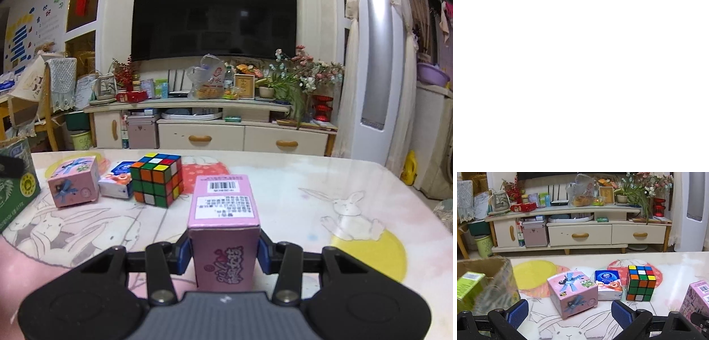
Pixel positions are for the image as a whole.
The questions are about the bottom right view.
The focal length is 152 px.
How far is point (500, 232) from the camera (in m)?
1.186
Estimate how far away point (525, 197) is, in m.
1.189
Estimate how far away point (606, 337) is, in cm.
18.7
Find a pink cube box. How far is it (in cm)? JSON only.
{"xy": [572, 294], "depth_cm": 21.5}
